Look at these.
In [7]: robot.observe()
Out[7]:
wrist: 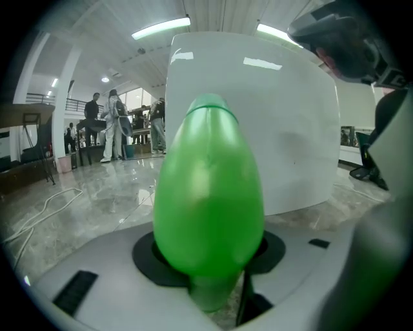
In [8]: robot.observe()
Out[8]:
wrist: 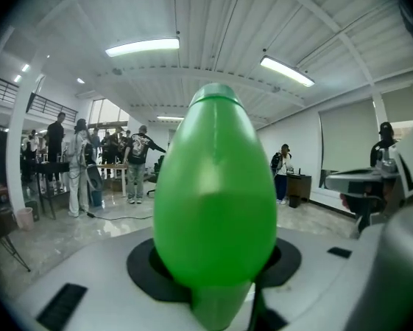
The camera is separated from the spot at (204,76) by 1.932 m.
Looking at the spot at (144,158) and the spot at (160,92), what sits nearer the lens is the spot at (144,158).
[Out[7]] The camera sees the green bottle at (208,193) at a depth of 0.098 m.
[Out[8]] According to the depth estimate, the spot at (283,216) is 1.896 m from the camera.
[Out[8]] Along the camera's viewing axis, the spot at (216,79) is 1.987 m out.
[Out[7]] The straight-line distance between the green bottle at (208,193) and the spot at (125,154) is 2.767 m.
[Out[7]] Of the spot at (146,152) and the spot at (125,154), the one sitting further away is the spot at (146,152).
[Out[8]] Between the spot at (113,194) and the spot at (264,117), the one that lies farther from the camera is the spot at (264,117).
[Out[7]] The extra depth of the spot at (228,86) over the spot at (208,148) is 0.087 m.
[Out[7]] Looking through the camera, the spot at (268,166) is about 0.230 m away.
